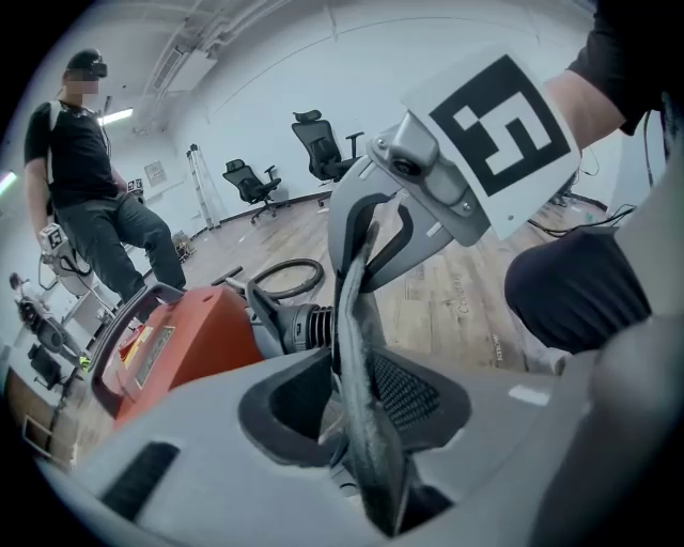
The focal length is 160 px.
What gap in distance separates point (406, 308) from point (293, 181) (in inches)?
104.55

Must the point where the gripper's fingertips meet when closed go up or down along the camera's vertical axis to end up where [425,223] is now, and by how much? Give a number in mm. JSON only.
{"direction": "up", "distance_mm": 88}

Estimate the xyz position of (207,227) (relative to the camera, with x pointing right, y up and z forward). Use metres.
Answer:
(-3.435, 1.080, 3.194)

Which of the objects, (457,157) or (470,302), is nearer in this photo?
(457,157)

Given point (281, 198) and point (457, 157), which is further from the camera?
point (281, 198)

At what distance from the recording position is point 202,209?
9.678 ft

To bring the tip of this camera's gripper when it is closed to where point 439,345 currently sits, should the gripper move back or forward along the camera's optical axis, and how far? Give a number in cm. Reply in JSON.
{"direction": "forward", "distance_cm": 31.3}

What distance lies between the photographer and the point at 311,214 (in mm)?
1827

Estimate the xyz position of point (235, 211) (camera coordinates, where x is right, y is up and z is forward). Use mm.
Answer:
(-2539, 1365, 3140)

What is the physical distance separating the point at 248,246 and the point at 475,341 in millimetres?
1879

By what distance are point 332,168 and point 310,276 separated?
1.291 metres

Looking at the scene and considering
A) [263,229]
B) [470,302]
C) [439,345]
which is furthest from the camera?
[263,229]

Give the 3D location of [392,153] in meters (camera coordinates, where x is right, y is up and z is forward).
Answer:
(0.026, 0.065, 0.077)

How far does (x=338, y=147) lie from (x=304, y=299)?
2070 millimetres

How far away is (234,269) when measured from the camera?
1.156 metres

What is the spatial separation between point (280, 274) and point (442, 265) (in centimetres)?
89.1

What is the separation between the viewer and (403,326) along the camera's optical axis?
1.679ft

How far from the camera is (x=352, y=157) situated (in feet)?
6.239

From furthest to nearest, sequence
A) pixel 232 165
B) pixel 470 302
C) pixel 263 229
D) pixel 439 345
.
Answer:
pixel 232 165 > pixel 263 229 > pixel 470 302 > pixel 439 345

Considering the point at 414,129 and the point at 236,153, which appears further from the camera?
the point at 236,153

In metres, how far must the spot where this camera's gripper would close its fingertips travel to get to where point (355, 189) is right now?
0.116

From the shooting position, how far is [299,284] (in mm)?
807

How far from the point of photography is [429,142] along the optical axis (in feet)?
0.219

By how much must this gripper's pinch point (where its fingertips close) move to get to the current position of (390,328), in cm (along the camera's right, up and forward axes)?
(14.0, -14.3, 40.8)

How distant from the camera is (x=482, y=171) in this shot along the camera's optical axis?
0.065 meters

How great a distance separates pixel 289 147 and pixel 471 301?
2.811 meters

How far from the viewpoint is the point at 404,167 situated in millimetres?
80
